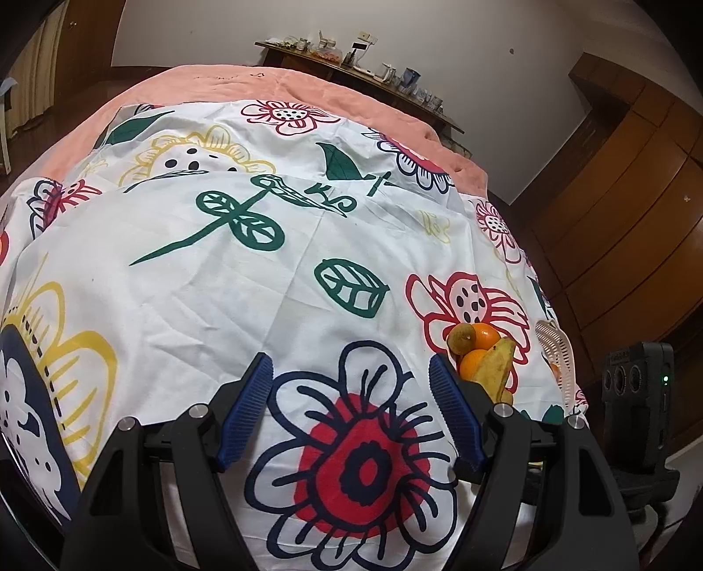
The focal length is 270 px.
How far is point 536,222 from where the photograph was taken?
2.00m

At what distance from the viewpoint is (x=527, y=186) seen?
2.83 meters

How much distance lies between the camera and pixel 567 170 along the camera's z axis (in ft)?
7.16

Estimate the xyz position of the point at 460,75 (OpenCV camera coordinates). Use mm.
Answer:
(1138, -2161, 1928)

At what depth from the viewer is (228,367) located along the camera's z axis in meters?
0.11

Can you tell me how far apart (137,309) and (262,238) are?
0.09 meters

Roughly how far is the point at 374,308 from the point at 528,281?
0.54 meters

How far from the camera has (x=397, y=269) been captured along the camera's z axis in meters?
0.24

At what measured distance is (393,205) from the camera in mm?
311

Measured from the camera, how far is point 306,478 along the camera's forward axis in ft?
0.34

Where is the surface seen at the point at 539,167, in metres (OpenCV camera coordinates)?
(2.494, -1.579, 2.609)

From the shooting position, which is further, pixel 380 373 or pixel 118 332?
pixel 380 373

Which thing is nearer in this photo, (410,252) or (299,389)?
(299,389)

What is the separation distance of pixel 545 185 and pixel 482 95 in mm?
1352

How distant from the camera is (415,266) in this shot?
26.5 cm

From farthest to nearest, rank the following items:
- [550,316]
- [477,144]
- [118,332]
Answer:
1. [477,144]
2. [550,316]
3. [118,332]

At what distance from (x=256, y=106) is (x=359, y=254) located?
19.55 inches
